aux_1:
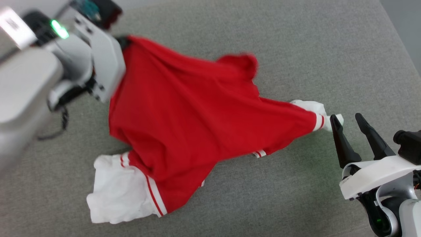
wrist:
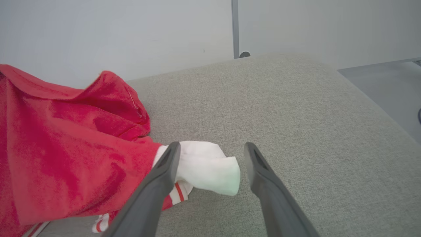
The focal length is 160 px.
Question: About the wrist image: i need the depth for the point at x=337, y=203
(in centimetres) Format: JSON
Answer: {"answer_cm": 15.4}

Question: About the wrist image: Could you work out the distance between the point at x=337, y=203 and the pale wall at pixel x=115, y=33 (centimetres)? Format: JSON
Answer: {"answer_cm": 61.8}

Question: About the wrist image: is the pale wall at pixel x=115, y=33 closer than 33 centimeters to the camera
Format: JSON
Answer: {"answer": false}

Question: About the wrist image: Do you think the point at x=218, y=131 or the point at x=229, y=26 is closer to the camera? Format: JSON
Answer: {"answer": "point at x=218, y=131"}

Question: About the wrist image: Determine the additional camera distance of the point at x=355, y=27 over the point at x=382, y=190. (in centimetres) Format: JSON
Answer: {"answer_cm": 46.2}

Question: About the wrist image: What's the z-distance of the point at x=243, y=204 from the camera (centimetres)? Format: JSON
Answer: {"answer_cm": 16.5}

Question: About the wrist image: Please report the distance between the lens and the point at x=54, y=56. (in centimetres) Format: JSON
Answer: {"answer_cm": 49.2}

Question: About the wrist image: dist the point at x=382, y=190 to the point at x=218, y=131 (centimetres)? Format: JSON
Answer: {"answer_cm": 18.6}

